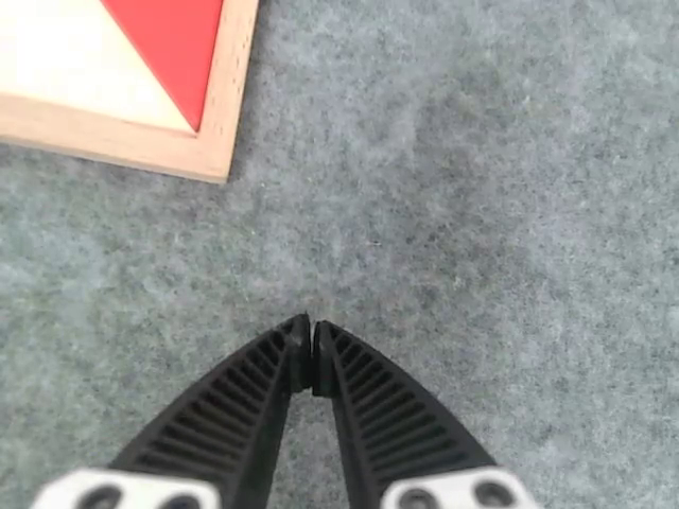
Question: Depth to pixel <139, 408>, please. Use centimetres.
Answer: It's about 12.6 cm away.

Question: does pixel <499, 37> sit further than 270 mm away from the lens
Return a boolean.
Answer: False

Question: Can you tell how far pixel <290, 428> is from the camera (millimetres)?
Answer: Roughly 135 mm.

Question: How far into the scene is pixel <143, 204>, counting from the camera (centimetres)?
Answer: 13.0 cm, roughly.

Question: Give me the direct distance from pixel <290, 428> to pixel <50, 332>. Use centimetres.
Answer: ~6.7 cm

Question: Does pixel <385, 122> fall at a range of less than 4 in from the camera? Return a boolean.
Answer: False

